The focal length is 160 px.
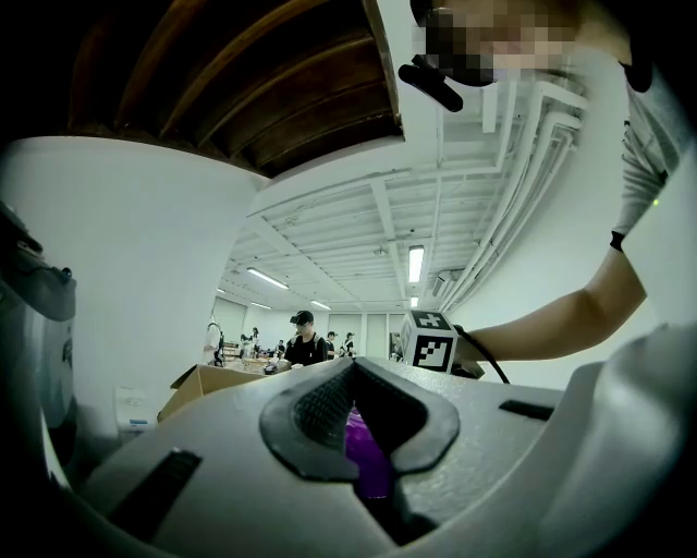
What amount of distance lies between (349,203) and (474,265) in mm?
2178

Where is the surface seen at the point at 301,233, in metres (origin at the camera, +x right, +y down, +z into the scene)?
(-0.780, -0.700, 2.460)

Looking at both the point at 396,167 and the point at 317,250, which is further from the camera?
the point at 317,250

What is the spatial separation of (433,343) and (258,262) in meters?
3.826

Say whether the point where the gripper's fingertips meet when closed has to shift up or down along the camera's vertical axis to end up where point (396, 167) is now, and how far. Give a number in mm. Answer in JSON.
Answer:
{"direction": "up", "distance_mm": 925}

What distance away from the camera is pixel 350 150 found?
3.579 ft

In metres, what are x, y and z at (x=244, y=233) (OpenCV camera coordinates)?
(-1.775, -0.747, 2.414)

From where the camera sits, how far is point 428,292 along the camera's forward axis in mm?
4158

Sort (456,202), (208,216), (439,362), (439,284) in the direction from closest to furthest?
(439,362)
(208,216)
(456,202)
(439,284)

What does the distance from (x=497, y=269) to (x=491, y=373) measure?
1.833 m

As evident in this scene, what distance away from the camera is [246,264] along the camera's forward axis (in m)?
3.410

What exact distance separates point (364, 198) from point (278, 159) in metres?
0.976

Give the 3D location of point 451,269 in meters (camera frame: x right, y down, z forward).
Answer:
(2.076, -0.183, 3.101)

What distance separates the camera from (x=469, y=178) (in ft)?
4.185

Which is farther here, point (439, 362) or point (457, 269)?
point (457, 269)

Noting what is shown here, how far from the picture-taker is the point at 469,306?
10.951 ft

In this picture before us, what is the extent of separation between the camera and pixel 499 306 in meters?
2.092

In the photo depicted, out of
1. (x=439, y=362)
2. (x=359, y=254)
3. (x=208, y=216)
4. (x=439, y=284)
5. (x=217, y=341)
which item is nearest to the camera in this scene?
(x=439, y=362)

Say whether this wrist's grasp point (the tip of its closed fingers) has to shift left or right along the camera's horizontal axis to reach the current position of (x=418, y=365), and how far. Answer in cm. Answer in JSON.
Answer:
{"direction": "right", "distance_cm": 8.2}

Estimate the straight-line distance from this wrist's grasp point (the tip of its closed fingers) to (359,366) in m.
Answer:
0.015

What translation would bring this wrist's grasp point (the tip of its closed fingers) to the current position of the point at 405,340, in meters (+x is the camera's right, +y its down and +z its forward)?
(0.074, 0.040, 0.122)

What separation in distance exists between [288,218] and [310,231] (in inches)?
15.82

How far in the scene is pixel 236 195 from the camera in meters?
1.150

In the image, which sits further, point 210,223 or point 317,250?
point 317,250

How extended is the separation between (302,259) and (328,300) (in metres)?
1.940

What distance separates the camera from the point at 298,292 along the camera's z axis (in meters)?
4.438

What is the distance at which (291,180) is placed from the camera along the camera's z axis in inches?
50.42
